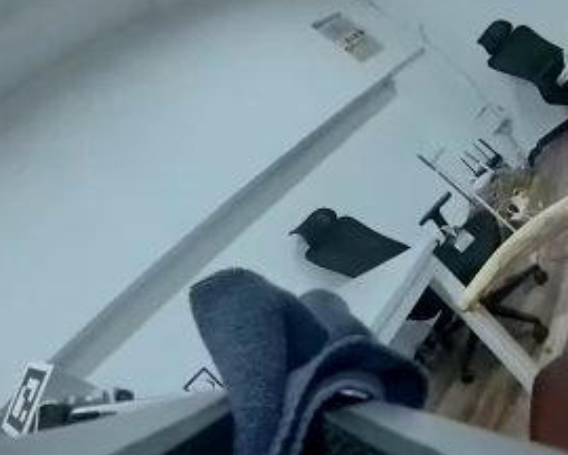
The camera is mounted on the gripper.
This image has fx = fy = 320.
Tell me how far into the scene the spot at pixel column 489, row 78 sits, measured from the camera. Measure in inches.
95.8 in
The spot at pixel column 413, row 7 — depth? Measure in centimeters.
248.4 cm
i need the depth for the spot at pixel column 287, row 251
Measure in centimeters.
177.0 cm
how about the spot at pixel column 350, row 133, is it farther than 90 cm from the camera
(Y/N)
Y
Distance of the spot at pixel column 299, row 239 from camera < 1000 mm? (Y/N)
N
